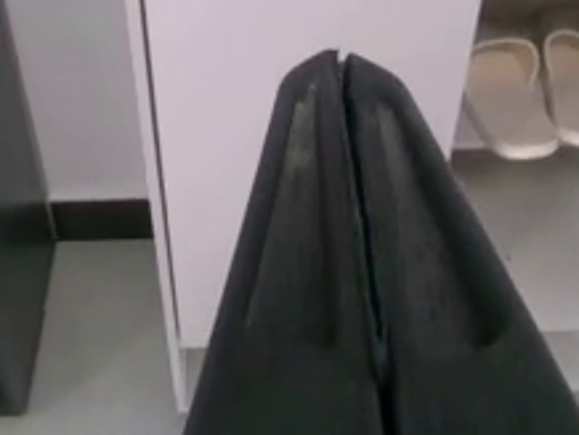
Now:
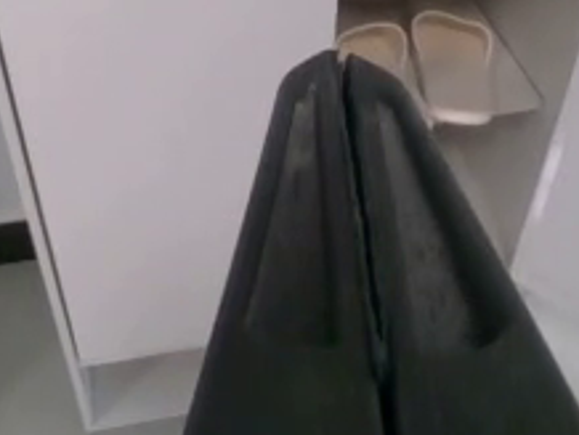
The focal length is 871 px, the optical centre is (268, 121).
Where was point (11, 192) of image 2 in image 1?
[137, 170]
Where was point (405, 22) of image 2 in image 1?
[537, 40]
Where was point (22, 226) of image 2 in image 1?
[143, 205]
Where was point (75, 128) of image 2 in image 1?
[207, 113]
